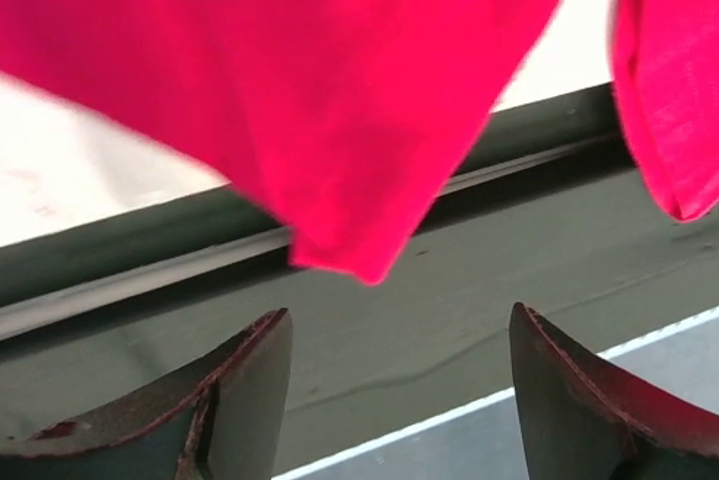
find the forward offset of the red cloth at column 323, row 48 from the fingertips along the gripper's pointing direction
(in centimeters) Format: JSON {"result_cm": 3.2}
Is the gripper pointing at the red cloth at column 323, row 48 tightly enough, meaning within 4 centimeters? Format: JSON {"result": false}
